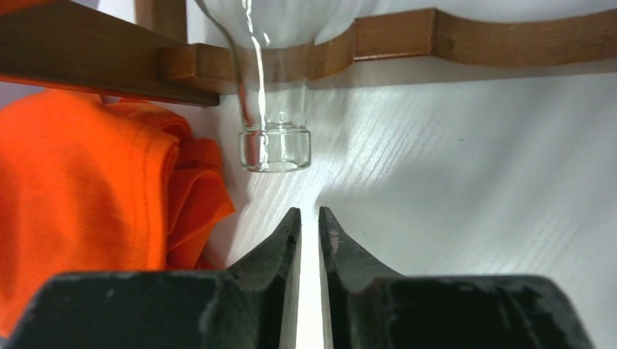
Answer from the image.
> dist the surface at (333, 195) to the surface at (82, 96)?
around 122 millimeters
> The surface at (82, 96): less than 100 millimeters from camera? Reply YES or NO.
NO
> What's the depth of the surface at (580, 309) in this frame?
around 124 millimeters
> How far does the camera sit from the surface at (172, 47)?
around 137 millimeters
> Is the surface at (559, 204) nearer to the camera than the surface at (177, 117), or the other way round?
the surface at (559, 204)
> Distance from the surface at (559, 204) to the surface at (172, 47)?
around 174 millimeters
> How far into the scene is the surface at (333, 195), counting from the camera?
around 160 millimeters
